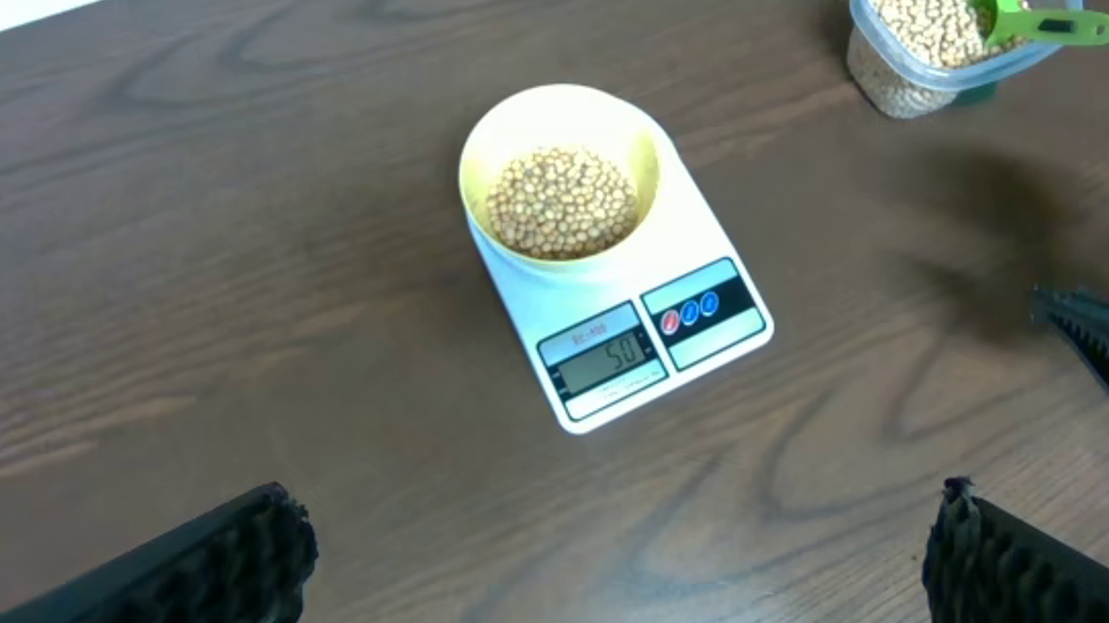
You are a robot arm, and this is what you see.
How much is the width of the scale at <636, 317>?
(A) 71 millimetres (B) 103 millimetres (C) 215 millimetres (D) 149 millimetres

(D) 149 millimetres

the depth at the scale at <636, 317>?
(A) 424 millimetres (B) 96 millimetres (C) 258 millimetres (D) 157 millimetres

(A) 424 millimetres

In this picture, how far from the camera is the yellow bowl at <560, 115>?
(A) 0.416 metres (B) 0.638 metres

(A) 0.416 metres

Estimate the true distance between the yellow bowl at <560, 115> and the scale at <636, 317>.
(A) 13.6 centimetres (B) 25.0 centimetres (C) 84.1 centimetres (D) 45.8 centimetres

(A) 13.6 centimetres

